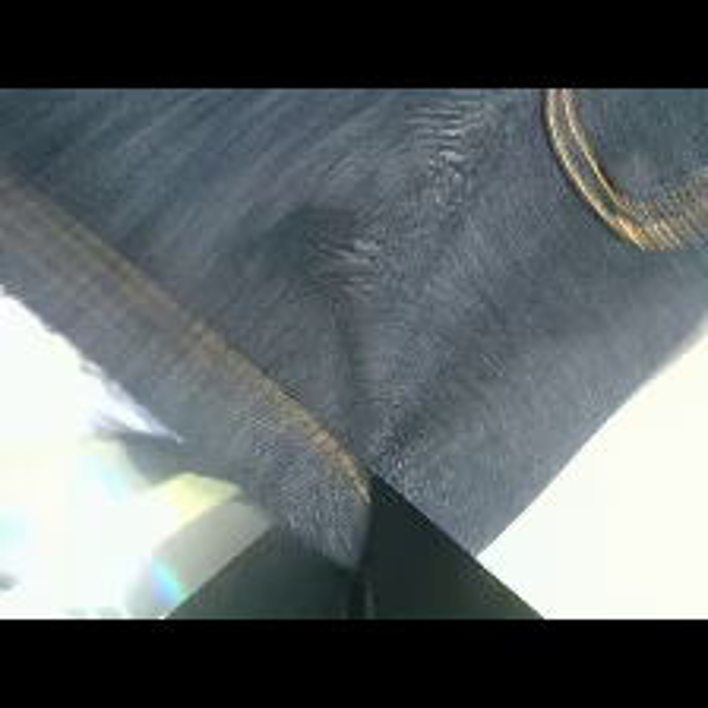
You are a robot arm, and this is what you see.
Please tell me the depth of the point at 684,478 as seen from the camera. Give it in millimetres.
It's 321 mm away.
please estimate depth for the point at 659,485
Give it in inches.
The point at 659,485 sits about 12.3 in away.
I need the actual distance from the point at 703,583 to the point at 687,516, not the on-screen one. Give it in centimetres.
4.8 cm
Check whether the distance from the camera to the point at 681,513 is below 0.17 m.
No.
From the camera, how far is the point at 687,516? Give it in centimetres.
It's 33.1 cm away.
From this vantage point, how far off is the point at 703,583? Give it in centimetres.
The depth is 35.6 cm.
